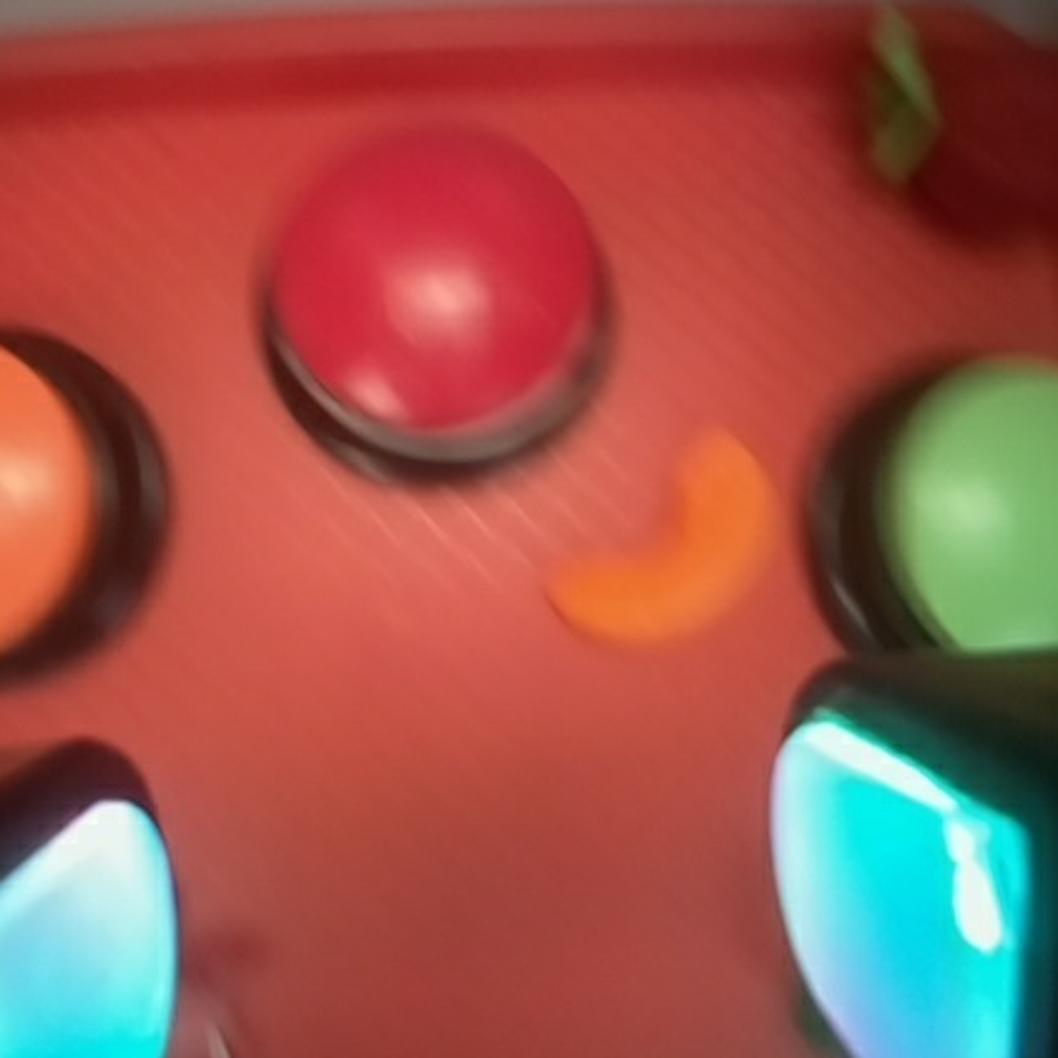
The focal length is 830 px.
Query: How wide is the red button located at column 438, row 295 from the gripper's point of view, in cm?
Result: 7.2
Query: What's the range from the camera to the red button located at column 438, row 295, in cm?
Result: 17.4
